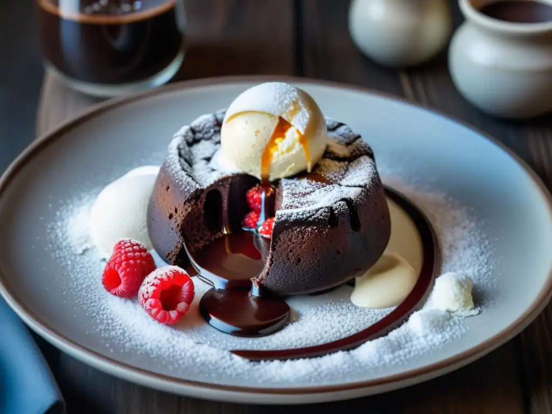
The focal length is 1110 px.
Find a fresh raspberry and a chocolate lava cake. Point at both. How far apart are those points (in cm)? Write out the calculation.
Fresh raspberry: at (166, 294), depth ≈ 36.0 cm
Chocolate lava cake: at (303, 206), depth ≈ 37.1 cm
Offset across the image ≈ 5.3 cm
Depth offset = 37.1 - 36.0 = 1.1 cm
Straight-line distance = sqrt(offset across the image^2 + depth offset^2) = sqrt(5.3^2 + 1.1^2) = 5.4 cm
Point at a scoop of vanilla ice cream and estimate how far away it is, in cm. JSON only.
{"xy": [262, 125], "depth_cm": 37.6}
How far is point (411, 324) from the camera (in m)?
0.356
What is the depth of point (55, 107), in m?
0.482
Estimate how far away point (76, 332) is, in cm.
34.9
